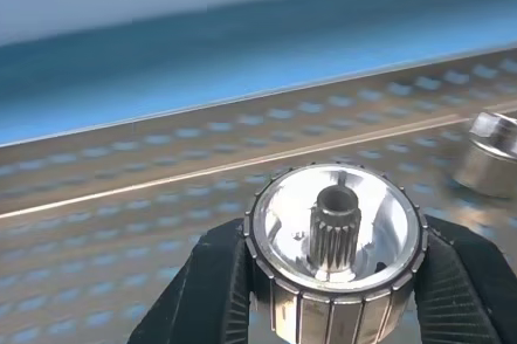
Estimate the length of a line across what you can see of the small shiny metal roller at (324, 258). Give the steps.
Actual size: about 3.2 cm
Opposite edges: (253, 258), (422, 258)
Size in pixels = 422 - 253 = 169 px
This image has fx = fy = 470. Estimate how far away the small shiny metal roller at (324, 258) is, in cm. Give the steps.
Depth = focal length * actual size / size in pixels = 470 * 3.2 / 169 = 8.9 cm
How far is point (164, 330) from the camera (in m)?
0.066
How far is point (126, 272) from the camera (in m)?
0.216
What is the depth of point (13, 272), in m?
0.221
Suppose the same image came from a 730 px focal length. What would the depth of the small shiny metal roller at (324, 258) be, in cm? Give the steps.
Depth = focal length * actual size / size in pixels = 730 * 3.2 / 169 = 13.8 cm
